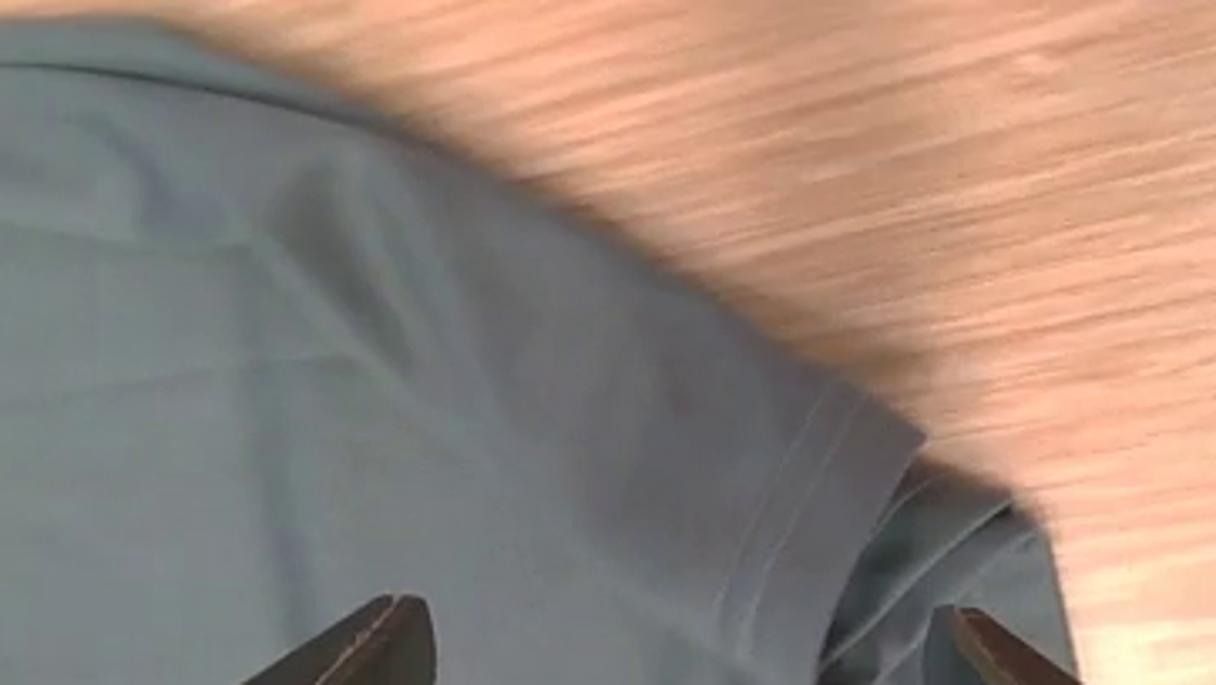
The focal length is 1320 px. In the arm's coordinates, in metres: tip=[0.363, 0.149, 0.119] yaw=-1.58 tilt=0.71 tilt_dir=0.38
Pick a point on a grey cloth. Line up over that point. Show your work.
Grey cloth: pixel (65, 357)
Spot straight below the gripper: (833, 468)
Error right in the picture ≈ -0.171 m
Error up in the picture ≈ 0.011 m
Picture right, in the arm's axes = (cos(yaw), sin(yaw)) = (cos(-1.58), sin(-1.58)) = (-0.009, -1.000)
Picture up, in the arm's axes = (-sin(yaw), cos(yaw)) = (1.000, -0.009)
Move = error right × picture right + error up × picture up = -0.171 × (-0.009, -1.000) + 0.011 × (1.000, -0.009) = (0.013, 0.171) m
Goal = tip + move = (0.363, 0.149) + (0.013, 0.171) = (0.376, 0.320) m
Distance to move = √(0.013² + 0.171²) = 0.171 m
Already lined up (within 0.02 m)? 0.171 ≥ 0.02, so no
